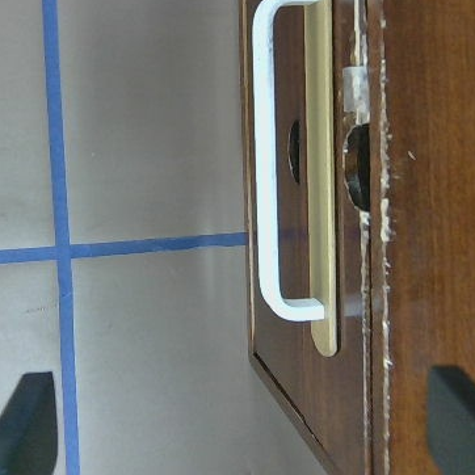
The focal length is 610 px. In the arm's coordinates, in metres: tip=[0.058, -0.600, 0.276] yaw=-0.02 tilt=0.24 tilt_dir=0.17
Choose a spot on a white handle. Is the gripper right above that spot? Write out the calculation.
White handle: pixel (310, 309)
Spot straight below the gripper: (117, 218)
Error right in the image ≈ 0.076 m
Error up in the image ≈ -0.024 m
Image right, in the arm's axes = (cos(yaw), sin(yaw)) = (cos(-0.02), sin(-0.02)) = (1.000, -0.020)
Image up, in the arm's axes = (-sin(yaw), cos(yaw)) = (0.020, 1.000)
Move = error right · image right + error up · image up = 0.076 · (1.000, -0.020) + (-0.024) · (0.020, 1.000) = (0.076, -0.026) m
New position = tip + move = (0.058, -0.600) + (0.076, -0.026) = (0.134, -0.626) m
Distance to move = √(0.076² + (-0.026)²) = 0.080 m
Lined up (within 0.02 m)? 0.080 ≥ 0.02, so no
